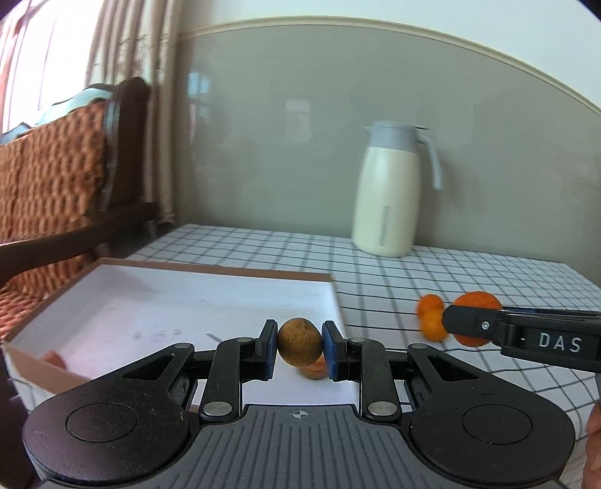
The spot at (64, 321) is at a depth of 0.241 m.
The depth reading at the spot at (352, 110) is 0.582 m.
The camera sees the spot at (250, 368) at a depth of 0.097 m.
